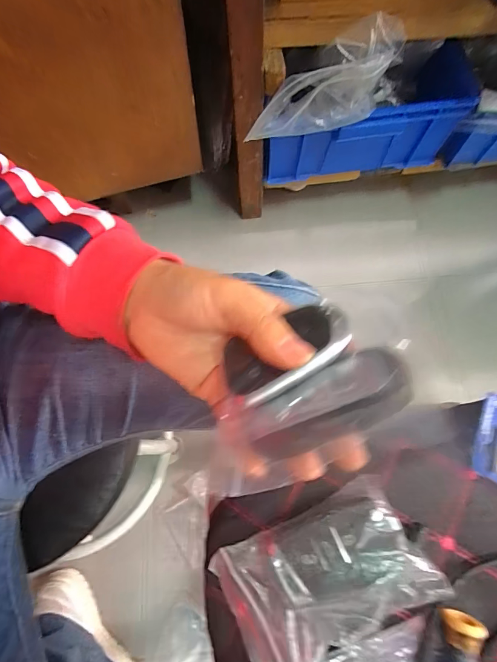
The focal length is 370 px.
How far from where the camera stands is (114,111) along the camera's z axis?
48.0cm

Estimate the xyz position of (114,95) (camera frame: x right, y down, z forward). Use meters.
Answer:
(-0.174, -0.308, 0.460)

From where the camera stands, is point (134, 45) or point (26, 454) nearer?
point (26, 454)

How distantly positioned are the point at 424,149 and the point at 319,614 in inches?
28.38

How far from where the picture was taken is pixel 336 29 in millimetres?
469

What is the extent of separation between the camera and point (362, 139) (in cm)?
59.8

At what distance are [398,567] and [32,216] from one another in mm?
287

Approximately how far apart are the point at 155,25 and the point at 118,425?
1.475ft

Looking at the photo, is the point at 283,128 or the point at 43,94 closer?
the point at 43,94

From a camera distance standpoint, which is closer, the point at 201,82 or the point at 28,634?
the point at 28,634

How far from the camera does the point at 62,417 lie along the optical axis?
0.323 meters

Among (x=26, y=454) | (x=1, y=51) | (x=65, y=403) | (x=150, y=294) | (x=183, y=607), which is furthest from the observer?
(x=183, y=607)

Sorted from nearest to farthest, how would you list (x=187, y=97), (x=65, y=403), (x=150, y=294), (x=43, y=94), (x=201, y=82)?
1. (x=150, y=294)
2. (x=65, y=403)
3. (x=43, y=94)
4. (x=187, y=97)
5. (x=201, y=82)

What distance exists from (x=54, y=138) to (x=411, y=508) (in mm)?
595

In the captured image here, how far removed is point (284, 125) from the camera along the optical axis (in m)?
0.515

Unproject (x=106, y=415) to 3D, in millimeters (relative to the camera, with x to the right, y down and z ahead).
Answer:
(-122, 71, 317)

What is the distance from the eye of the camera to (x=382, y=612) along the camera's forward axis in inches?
7.27

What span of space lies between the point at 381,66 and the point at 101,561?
0.852 metres

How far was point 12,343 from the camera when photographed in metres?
0.319

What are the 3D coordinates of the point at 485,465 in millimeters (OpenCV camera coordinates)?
(138, 77, 218)

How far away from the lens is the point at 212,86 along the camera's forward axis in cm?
75.2

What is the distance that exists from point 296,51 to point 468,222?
55.7 centimetres

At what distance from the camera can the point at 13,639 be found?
32.6cm
